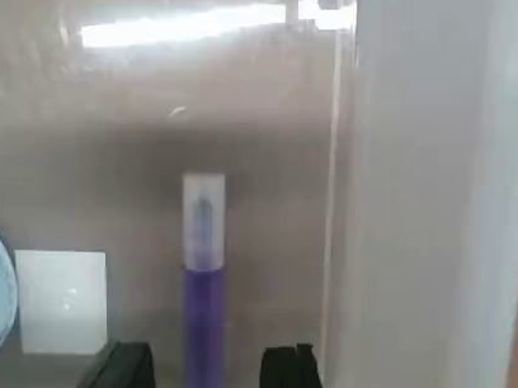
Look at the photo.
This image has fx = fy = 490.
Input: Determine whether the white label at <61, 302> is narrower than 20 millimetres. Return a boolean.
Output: False
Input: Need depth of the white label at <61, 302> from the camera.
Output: From the lens, the white label at <61, 302> is about 19.9 centimetres away.
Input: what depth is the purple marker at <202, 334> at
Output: Seen from the camera, the purple marker at <202, 334> lies at a depth of 20.2 centimetres.
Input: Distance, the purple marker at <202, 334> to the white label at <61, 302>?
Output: The distance from the purple marker at <202, 334> to the white label at <61, 302> is 5.9 centimetres.
